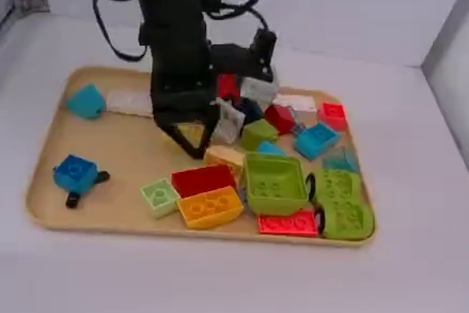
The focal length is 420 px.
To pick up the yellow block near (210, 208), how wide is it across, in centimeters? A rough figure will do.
Approx. 4 centimeters.
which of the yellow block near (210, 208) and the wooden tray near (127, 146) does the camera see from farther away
The wooden tray.
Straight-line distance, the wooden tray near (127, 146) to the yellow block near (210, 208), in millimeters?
Approx. 144 millimeters.
